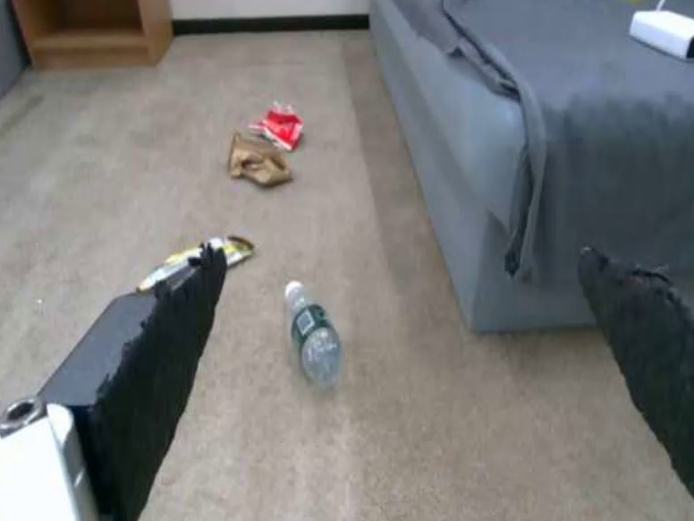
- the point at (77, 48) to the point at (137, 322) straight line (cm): 182.5
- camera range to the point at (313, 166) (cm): 110.5
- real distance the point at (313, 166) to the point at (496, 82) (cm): 62.2
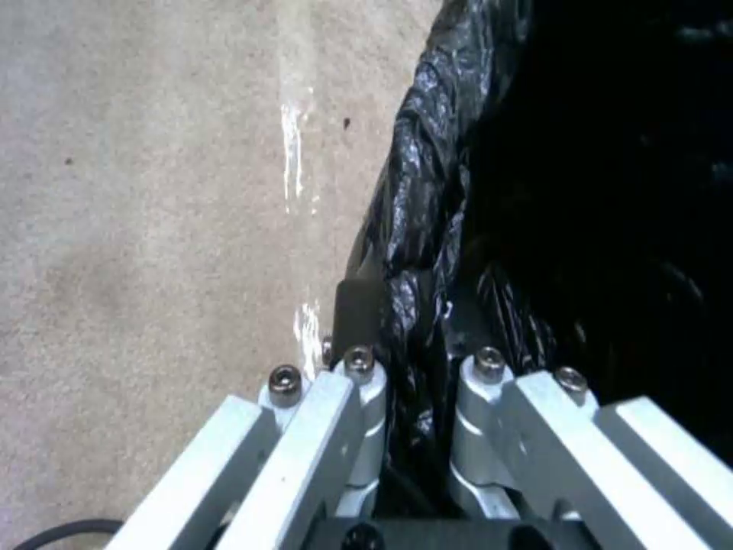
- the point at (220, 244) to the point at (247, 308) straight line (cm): 5.7
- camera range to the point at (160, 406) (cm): 32.4
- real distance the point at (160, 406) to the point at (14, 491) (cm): 10.9
